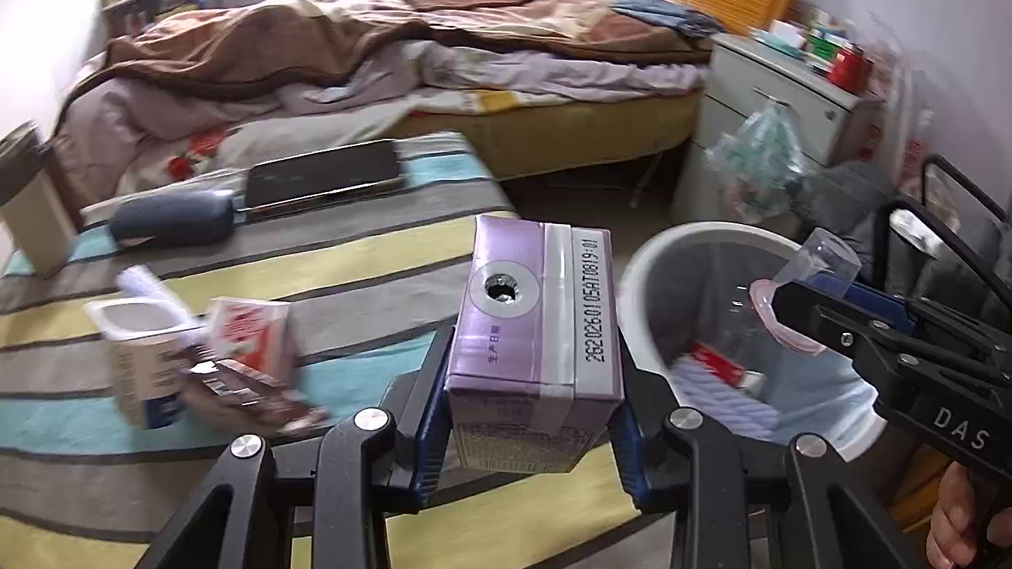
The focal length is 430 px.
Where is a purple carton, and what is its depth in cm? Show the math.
Location: (533, 368)
Endpoints: (454, 339), (619, 358)
Span in the image = √((619 − 454)² + (358 − 339)²) = 166 px
Real span ≈ 3.4 cm
Depth = focal length × real span / span in the image = 430 × 3.4 / 166 = 8.8 cm
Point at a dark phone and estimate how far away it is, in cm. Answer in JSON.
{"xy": [312, 179], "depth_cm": 34.9}
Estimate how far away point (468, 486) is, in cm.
17.8
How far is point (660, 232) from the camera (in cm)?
117.0
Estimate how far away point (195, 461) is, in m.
0.152
